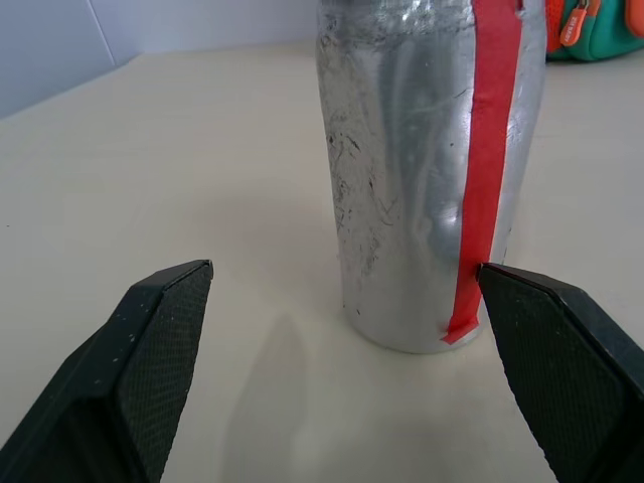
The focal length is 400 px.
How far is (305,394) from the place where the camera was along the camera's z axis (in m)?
0.12

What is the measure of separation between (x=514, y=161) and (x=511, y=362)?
0.152 feet

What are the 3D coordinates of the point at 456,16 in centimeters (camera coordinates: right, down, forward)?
(2.6, -4.3, 7.4)

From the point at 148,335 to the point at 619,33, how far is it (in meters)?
0.39

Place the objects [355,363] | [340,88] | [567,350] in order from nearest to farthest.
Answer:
[567,350], [340,88], [355,363]

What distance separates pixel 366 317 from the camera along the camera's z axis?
0.13m

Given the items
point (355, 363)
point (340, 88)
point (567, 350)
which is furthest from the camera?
point (355, 363)

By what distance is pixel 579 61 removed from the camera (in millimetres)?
339

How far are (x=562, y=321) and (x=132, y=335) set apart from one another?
0.240 feet

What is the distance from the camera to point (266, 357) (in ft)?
0.43

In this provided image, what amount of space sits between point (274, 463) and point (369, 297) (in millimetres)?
53

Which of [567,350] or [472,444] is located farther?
[472,444]

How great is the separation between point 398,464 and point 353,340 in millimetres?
43

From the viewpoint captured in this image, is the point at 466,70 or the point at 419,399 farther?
the point at 419,399

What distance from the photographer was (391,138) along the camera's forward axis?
0.09m

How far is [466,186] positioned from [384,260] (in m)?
0.03

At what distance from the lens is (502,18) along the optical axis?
0.07m

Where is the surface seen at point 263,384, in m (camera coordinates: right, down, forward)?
(-0.018, 0.045, 0.124)

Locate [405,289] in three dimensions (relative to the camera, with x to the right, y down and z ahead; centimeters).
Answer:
(2.3, 1.3, 11.1)

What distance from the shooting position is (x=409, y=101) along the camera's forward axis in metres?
0.08

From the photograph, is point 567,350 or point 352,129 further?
point 352,129

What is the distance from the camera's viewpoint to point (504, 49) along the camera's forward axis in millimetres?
77

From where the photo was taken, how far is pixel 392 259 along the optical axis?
108 millimetres
